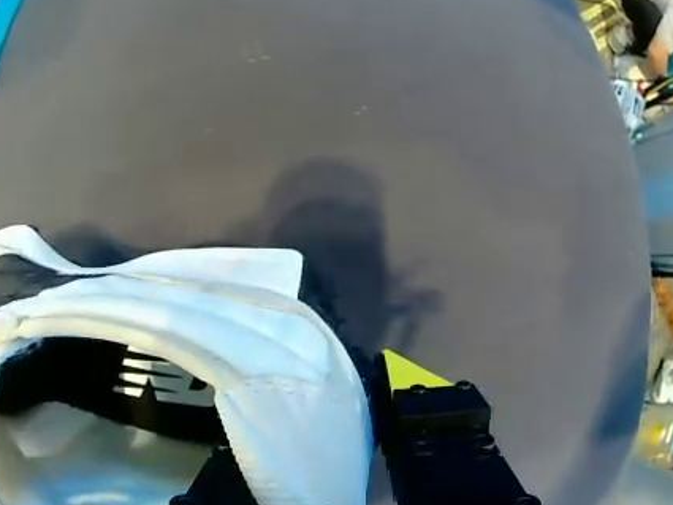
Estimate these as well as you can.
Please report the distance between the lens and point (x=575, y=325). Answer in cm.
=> 20.4 centimeters.
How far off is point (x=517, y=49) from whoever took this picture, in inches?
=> 7.9 inches.
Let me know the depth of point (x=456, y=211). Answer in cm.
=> 20.0 centimeters.
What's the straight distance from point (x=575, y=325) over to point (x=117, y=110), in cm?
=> 37.7 centimeters.
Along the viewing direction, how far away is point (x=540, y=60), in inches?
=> 8.0 inches.
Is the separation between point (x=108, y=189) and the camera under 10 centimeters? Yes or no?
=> No.
